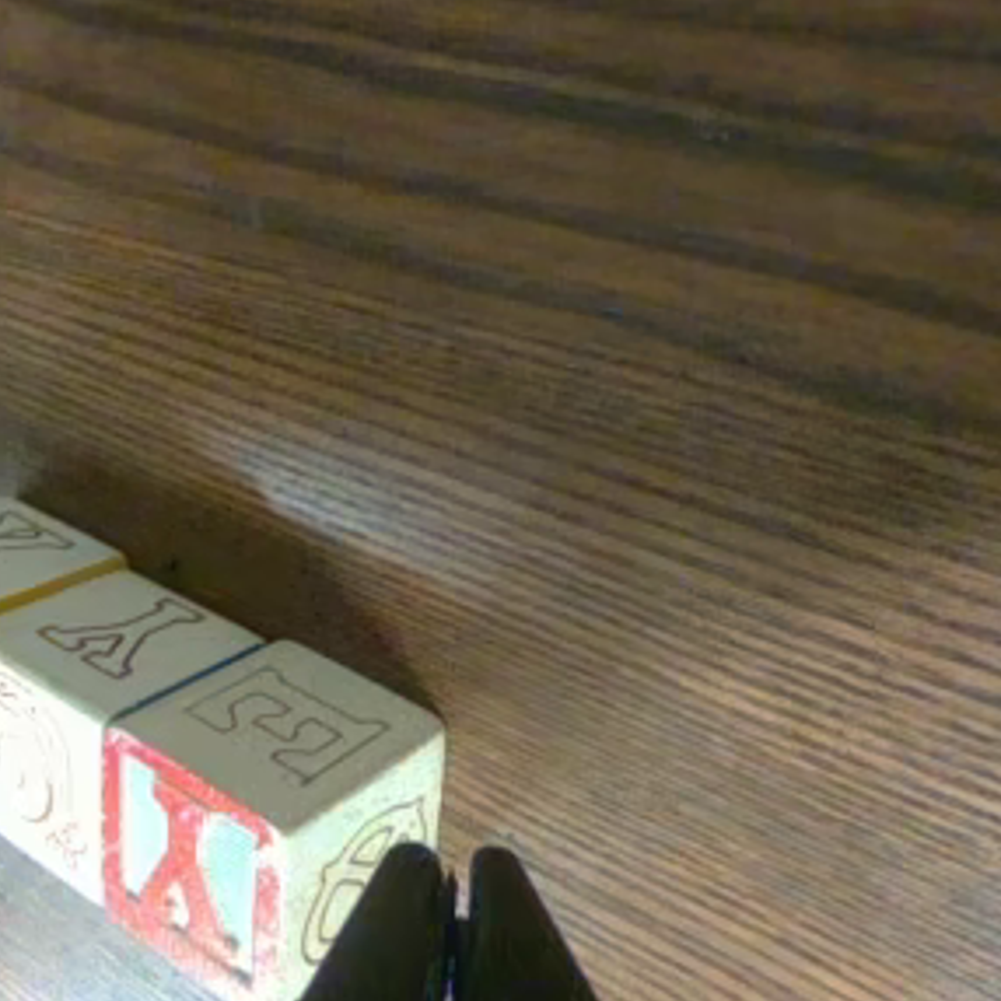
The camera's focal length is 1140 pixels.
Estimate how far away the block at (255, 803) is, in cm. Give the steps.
Actual span ≈ 4.2 cm
Edges: (143, 937), (360, 680)
Apparent span = √((360 − 143)² + (937 − 680)²) = 336 px
Distance from the camera = focal length × actual span / apparent span = 1140 × 4.2 / 336 = 14.2 cm
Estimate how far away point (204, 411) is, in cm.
16.4
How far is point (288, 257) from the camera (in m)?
0.15
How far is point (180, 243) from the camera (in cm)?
15.9
